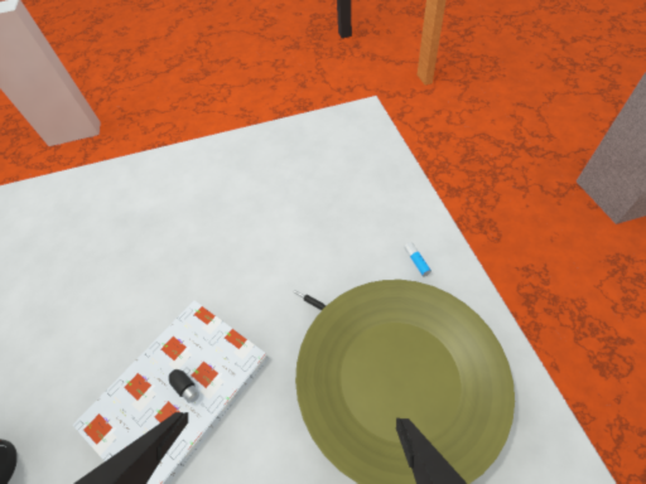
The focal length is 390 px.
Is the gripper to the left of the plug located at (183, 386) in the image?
No.
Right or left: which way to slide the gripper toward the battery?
Right, no doubt.
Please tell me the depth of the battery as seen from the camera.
Around 20.8 in.
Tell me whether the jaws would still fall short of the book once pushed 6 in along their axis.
Yes.
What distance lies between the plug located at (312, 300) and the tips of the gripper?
Approximately 13.7 in.
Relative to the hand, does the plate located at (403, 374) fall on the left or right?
From what I can see, right.
